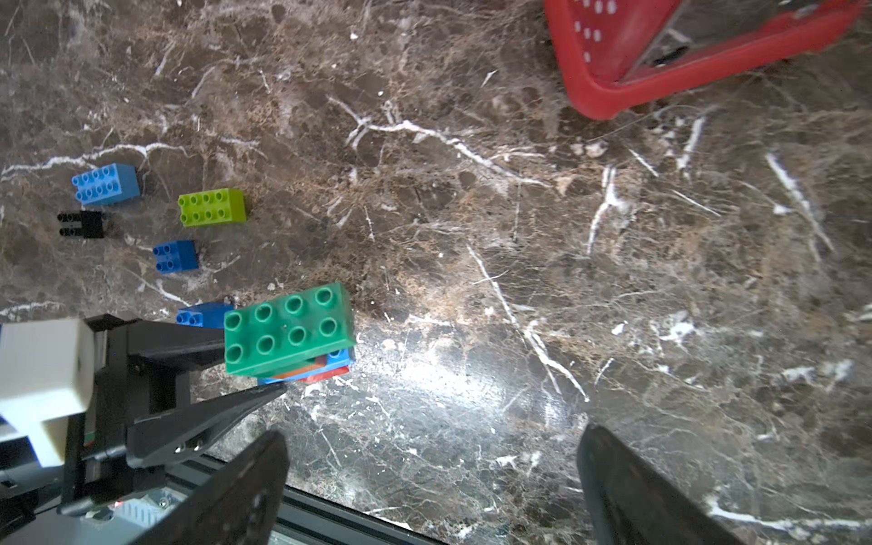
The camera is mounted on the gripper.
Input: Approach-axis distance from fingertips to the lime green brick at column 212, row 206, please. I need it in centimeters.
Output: 25.2cm
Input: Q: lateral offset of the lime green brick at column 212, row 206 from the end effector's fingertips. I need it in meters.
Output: 0.238m to the left
